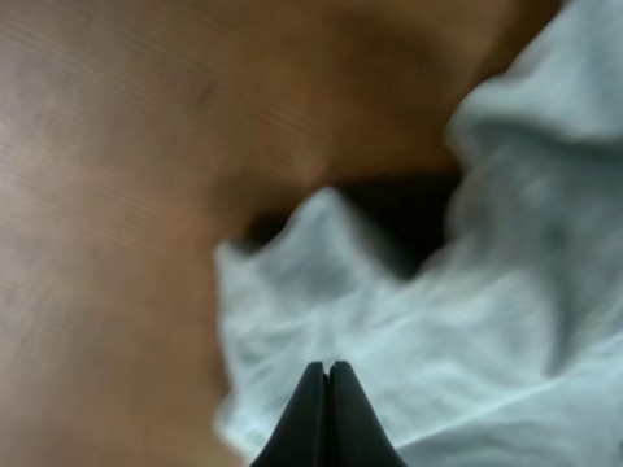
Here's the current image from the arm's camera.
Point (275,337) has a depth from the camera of 13.5 cm.
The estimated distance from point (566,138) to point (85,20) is 11.2 cm.
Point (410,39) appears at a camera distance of 9.0 cm.
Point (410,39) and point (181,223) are 7.5 cm apart.
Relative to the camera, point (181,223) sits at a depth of 11.8 cm.
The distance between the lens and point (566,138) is 9.7 cm.
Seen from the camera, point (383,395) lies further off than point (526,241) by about 3.8 cm.
